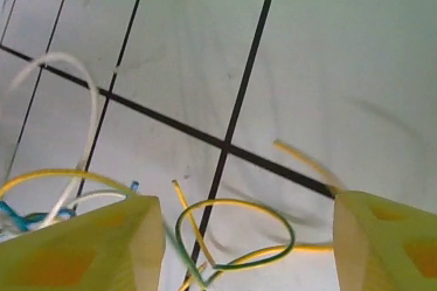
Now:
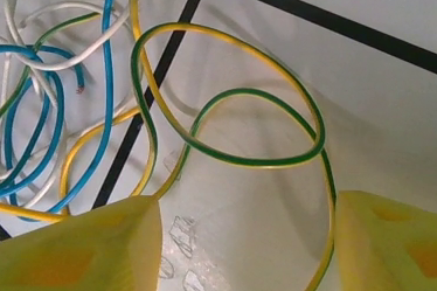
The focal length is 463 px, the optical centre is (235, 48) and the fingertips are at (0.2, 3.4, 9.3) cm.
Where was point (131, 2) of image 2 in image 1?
[174, 185]
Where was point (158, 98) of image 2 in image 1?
[203, 247]
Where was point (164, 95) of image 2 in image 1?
[207, 243]
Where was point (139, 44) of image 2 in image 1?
[185, 212]
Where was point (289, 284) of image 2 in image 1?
out of view
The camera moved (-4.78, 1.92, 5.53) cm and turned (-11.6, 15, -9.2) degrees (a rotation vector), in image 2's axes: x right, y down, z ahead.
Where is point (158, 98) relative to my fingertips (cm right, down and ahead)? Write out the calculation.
In image 1: (203, 247)
Lens distortion: small
With the camera's turn undone = (203, 247) rotated by (11.6, -15, 9.2) degrees = (58, 135)
Disparity in x = 58 − 158 = -100 px
Pixels from centre = 58 − 235 = -177 px
Depth = (focal length × move right − pixels from centre × move ahead) ÷ disparity = (463 × (-4.78) − (-177) × 5.53) ÷ (-100) = (-2213.14 − (-978.81)) ÷ (-100) = -1234.33 ÷ (-100) = 12.3 cm
Right of the camera = (x − centre x) × depth ÷ focal length = (158 − 235) × 12.3 ÷ 463 = -2.0 cm
Down from the camera = (y − centre y) × depth ÷ focal length = (98 − 48) × 12.3 ÷ 463 = 1.3 cm
Offset = (right, down, depth) − fingertips = (-2.0, 1.3, 12.3) − (0.2, 3.4, 9.3) = (-2.2, -2.1, 3.0) cm
Between the fingers? no
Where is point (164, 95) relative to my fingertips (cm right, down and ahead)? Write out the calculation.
In image 1: (207, 243)
Lens distortion: small
With the camera's turn undone = (207, 243) rotated by (11.6, -15, 9.2) degrees = (62, 131)
Disparity in x = 62 − 164 = -102 px
Pixels from centre = 62 − 235 = -173 px
Depth = (focal length × move right − pixels from centre × move ahead) ÷ disparity = (463 × (-4.78) − (-173) × 5.53) ÷ (-102) = (-2213.14 − (-956.69)) ÷ (-102) = -1256.45 ÷ (-102) = 12.3 cm
Right of the camera = (x − centre x) × depth ÷ focal length = (164 − 235) × 12.3 ÷ 463 = -1.9 cm
Down from the camera = (y − centre y) × depth ÷ focal length = (95 − 48) × 12.3 ÷ 463 = 1.2 cm
Offset = (right, down, depth) − fingertips = (-1.9, 1.2, 12.3) − (0.2, 3.4, 9.3) = (-2.1, -2.2, 3.0) cm
Between the fingers? no
